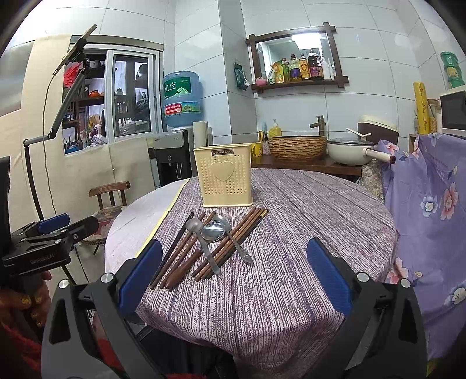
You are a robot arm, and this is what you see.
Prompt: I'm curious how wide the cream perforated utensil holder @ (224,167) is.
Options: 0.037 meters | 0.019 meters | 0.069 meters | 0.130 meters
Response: 0.130 meters

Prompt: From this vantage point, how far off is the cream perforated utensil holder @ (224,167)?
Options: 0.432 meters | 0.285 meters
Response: 0.432 meters

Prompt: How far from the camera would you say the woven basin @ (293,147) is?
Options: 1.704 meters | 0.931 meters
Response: 0.931 meters

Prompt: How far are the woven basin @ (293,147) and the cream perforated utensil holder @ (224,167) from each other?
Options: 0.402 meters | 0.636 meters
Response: 0.636 meters

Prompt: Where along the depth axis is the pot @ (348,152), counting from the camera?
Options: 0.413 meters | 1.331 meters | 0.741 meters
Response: 0.741 meters

